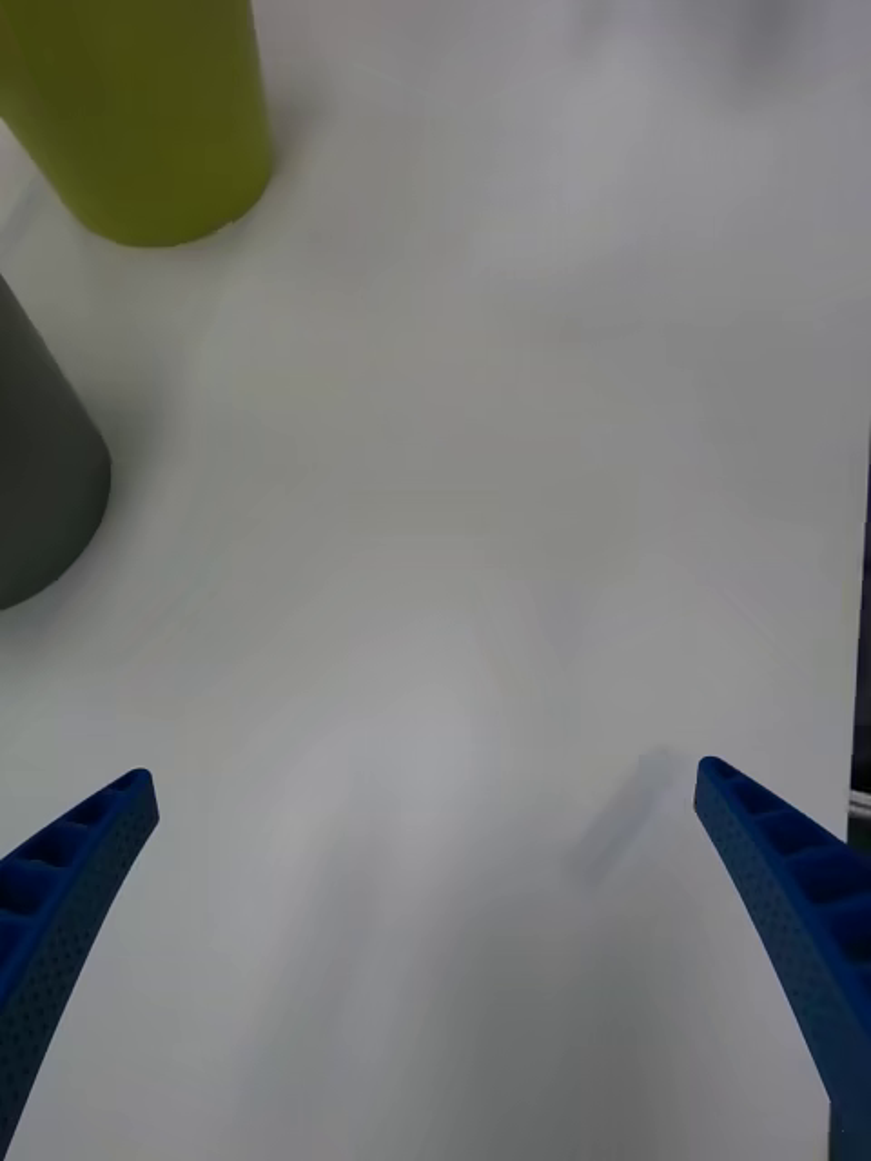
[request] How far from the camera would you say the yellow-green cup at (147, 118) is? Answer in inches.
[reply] Around 15.9 inches.
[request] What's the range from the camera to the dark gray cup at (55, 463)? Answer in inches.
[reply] Around 14.2 inches.
